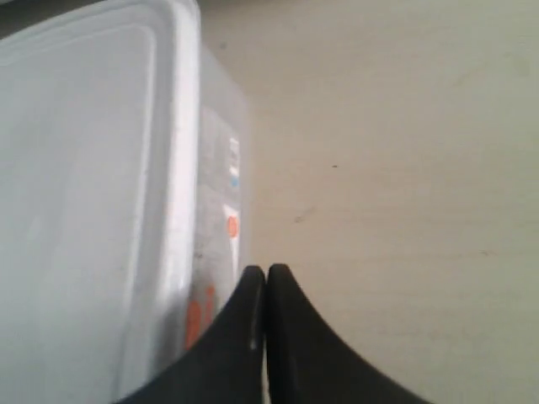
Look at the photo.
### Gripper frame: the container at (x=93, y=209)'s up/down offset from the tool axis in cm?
Moving 1.5 cm up aligns it.

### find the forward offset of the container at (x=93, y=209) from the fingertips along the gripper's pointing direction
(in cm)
The container at (x=93, y=209) is 2.6 cm ahead.

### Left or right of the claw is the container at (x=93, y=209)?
Left, judging by the image.

